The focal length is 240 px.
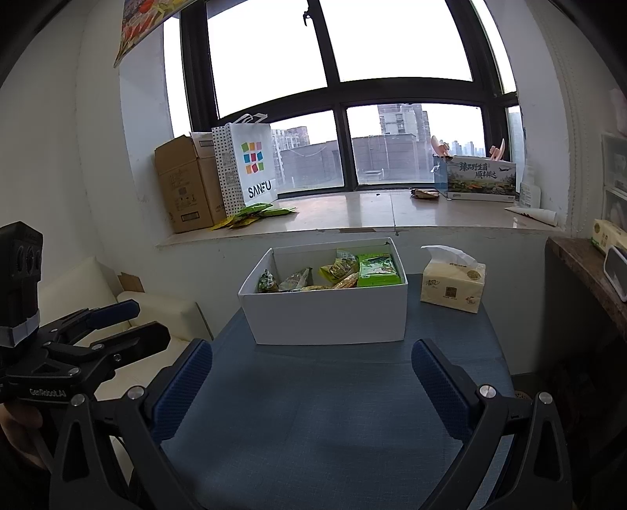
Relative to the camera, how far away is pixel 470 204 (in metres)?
0.652

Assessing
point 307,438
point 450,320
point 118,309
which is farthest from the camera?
point 450,320

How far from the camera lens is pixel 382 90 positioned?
0.801m

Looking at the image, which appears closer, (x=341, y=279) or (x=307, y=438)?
(x=307, y=438)

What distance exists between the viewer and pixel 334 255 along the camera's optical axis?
563 mm

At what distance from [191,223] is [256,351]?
70.3cm

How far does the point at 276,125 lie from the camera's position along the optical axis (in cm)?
104.2

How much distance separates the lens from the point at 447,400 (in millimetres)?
69

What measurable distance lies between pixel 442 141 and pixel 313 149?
0.617 meters

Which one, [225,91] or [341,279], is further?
[225,91]

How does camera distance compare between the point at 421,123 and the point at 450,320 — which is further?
the point at 421,123

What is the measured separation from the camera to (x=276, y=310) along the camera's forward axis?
1.337ft

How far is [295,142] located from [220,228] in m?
0.586

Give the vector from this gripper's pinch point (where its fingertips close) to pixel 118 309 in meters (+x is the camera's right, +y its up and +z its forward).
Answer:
(-0.186, 0.000, 0.049)

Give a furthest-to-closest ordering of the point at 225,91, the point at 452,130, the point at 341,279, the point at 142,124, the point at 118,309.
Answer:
the point at 225,91 > the point at 452,130 > the point at 142,124 > the point at 341,279 > the point at 118,309

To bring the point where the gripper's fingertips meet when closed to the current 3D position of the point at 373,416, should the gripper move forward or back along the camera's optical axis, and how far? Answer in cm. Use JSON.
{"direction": "forward", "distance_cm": 15.3}

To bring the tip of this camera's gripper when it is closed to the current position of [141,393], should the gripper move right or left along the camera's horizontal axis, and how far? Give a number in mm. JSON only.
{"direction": "left", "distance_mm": 59}

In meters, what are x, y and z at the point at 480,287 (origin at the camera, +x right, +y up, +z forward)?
(0.329, -0.031, 0.379)

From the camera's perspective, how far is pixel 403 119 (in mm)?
868

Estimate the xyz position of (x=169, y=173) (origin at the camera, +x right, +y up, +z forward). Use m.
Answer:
(-0.573, 0.401, 0.808)

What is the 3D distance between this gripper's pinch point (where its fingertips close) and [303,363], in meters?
0.298

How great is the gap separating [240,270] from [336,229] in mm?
349

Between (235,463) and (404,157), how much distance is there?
1.190 metres

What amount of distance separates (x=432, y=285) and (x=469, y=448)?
0.460 m

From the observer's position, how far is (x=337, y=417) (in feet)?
0.964

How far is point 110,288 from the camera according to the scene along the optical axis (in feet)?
3.268

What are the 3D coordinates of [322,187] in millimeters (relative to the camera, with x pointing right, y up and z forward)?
(65, 414, 1148)
